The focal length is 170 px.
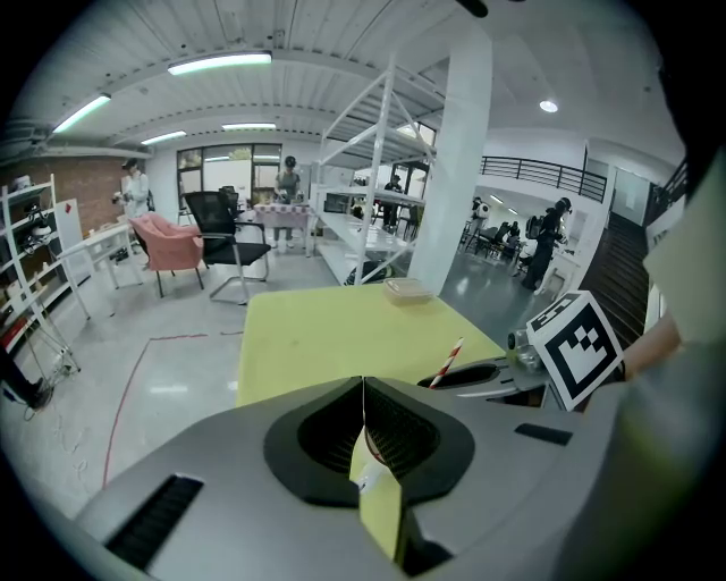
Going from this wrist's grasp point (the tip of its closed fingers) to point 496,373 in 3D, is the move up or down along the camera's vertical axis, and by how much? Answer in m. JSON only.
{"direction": "down", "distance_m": 0.028}

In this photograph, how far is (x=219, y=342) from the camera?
1034 millimetres

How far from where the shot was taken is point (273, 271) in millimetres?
2051

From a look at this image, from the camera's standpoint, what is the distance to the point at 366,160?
5.885 ft

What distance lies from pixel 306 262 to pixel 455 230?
1981mm

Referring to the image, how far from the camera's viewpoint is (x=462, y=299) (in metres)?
2.08

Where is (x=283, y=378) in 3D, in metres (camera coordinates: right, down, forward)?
(-0.139, 0.156, 0.275)

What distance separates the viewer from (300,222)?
2346 mm

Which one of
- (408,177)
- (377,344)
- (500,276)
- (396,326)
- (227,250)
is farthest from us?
(408,177)

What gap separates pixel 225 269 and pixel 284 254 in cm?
92.9

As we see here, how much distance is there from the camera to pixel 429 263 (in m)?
1.20

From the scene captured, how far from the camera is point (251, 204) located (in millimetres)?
4134

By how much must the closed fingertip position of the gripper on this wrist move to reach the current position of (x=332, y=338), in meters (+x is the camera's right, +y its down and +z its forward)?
(-0.069, 0.053, 0.268)

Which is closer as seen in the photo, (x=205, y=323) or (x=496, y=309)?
(x=205, y=323)

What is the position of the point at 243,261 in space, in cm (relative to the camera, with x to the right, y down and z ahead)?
(-93.6, -24.4, 121.1)

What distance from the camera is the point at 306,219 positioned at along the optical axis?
2.32m

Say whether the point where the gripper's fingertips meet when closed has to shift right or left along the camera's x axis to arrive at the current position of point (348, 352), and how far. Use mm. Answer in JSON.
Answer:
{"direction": "left", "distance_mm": 32}

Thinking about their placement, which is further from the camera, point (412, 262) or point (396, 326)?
point (412, 262)

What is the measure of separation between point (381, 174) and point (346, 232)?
5472mm

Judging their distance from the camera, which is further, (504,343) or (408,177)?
(408,177)

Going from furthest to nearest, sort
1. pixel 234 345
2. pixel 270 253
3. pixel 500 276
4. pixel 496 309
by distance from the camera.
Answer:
pixel 500 276 > pixel 270 253 > pixel 496 309 > pixel 234 345

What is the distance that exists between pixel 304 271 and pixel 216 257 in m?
1.11

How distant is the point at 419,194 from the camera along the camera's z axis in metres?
6.52

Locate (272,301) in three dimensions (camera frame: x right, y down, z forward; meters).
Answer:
(-0.249, 0.027, 0.458)

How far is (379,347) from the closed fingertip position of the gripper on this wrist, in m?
0.28

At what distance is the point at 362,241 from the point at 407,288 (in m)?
0.71

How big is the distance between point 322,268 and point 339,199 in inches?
142.02
